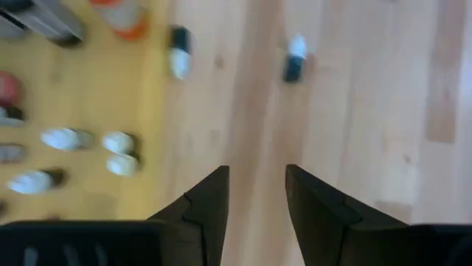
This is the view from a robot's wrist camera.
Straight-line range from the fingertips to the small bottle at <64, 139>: 18 cm.
